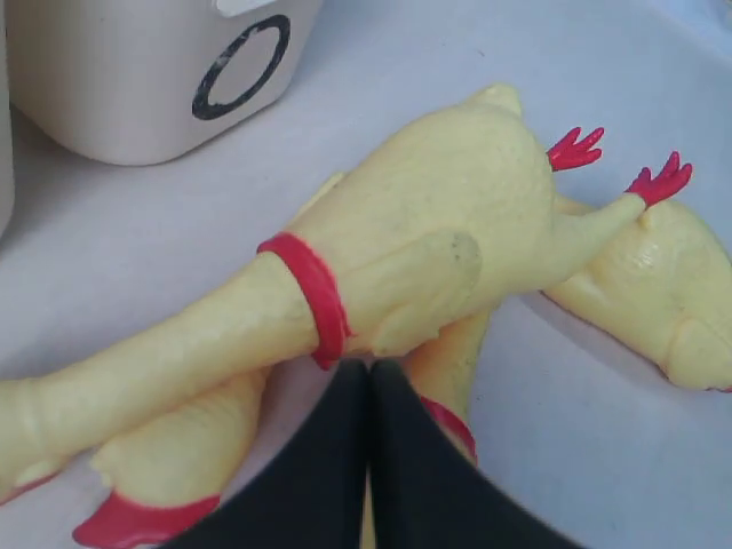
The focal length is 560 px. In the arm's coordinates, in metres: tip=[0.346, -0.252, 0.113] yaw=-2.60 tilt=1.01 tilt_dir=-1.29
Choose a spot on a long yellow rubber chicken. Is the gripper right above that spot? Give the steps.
Long yellow rubber chicken: at (446, 223)
Spot straight below the gripper: (237, 507)
Error right in the picture ≈ 0.041 m
Error up in the picture ≈ 0.078 m
Picture right, in the arm's axes = (cos(yaw), sin(yaw)) = (cos(-2.60), sin(-2.60)) = (-0.857, -0.516)
Picture up, in the arm's axes = (-sin(yaw), cos(yaw)) = (0.516, -0.857)
Move = error right × picture right + error up × picture up = 0.041 × (-0.857, -0.516) + 0.078 × (0.516, -0.857) = (0.005, -0.088) m
Target = tip + move = (0.346, -0.252) + (0.005, -0.088) = (0.351, -0.340) m
Distance to move = √(0.005² + (-0.088)²) = 0.088 m
Lined up (within 0.02 m)? 0.088 ≥ 0.02, so no
